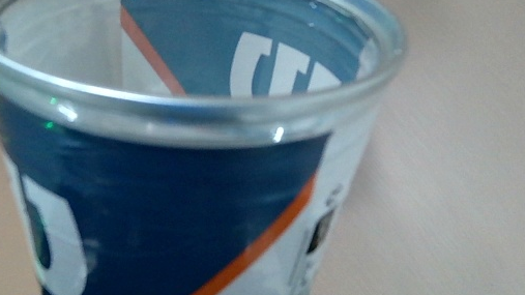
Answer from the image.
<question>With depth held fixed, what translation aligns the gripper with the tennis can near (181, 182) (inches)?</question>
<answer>0 inches right and 2 inches up, then it's aligned.</answer>
